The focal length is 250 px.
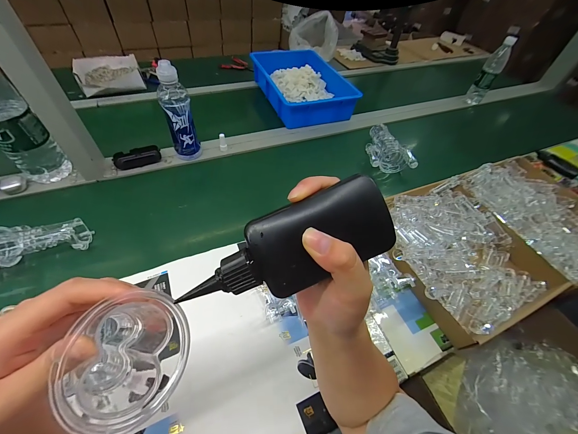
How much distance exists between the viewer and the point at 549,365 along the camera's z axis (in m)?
0.583

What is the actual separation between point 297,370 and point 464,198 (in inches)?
20.86

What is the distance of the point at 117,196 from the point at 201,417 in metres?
0.683

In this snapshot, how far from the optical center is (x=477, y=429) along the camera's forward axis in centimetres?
50.2

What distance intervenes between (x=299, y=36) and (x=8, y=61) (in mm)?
1050

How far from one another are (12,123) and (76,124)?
9.8cm

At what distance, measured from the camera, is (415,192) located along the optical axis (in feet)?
2.019

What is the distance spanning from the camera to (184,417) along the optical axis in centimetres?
34.7

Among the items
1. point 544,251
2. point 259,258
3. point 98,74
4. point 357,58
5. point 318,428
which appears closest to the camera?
point 259,258

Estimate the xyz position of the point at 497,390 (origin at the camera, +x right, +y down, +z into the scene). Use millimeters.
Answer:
(462, 384, 555)

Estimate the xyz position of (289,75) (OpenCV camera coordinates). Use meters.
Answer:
(0.002, -0.545, 0.966)

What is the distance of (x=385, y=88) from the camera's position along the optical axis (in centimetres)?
135.2

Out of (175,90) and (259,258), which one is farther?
(175,90)

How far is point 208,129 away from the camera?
3.062 feet

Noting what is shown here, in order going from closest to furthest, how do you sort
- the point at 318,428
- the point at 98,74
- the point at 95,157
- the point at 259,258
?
the point at 259,258, the point at 318,428, the point at 95,157, the point at 98,74

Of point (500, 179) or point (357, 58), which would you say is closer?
point (500, 179)

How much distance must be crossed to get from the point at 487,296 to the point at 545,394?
1.074 ft

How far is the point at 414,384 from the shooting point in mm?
493

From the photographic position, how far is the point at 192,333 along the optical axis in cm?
40.3

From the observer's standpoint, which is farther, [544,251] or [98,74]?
[98,74]

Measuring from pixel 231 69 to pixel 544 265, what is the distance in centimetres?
121.4

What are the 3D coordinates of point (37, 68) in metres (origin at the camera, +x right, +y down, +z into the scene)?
(-0.453, -0.266, 0.451)

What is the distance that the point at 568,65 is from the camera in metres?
1.250
